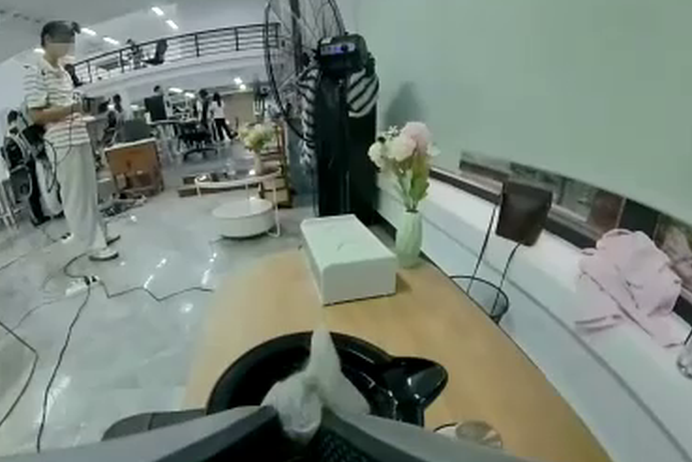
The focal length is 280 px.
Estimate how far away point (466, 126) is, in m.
1.226
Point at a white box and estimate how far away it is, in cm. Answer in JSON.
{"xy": [353, 263], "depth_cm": 49.7}
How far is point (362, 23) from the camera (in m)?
2.062
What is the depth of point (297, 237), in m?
2.090
